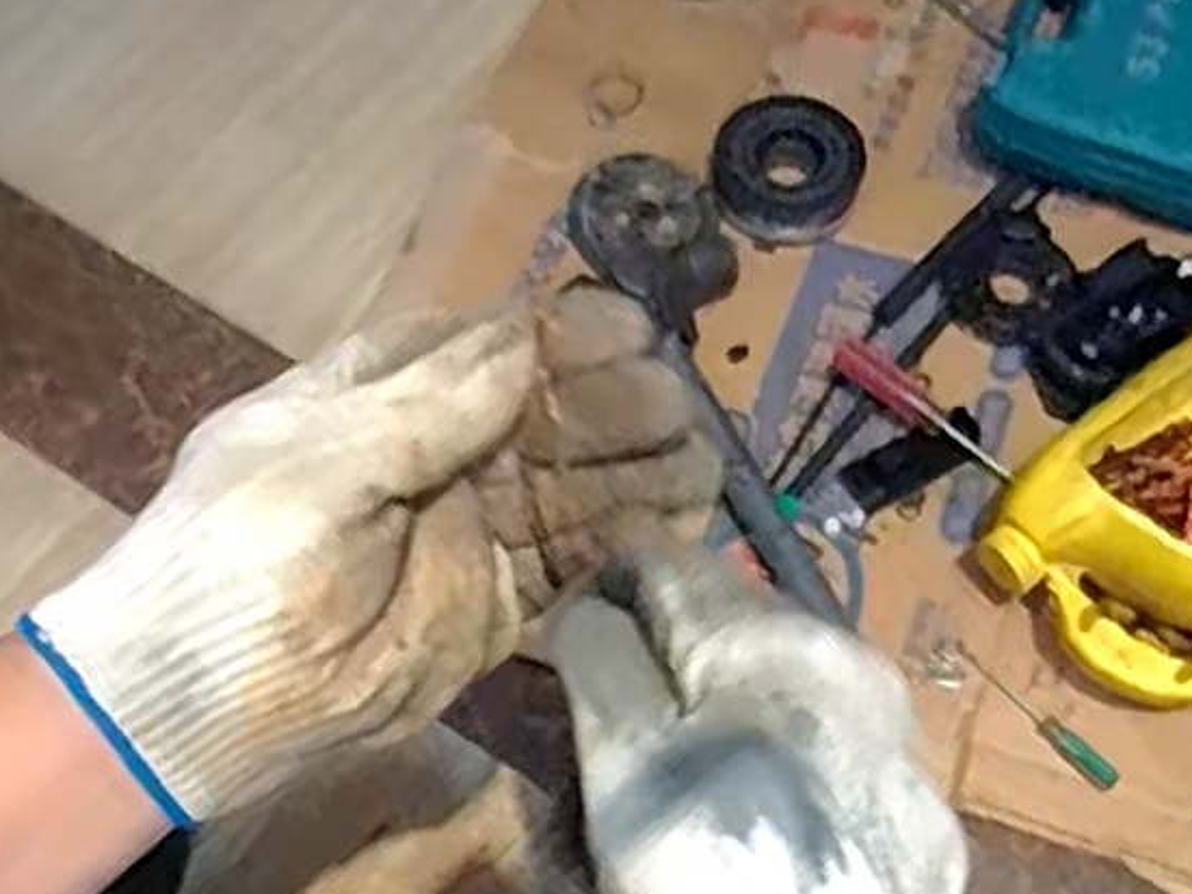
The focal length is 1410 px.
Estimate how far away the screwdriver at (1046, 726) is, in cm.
82.7
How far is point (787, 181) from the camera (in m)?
0.96
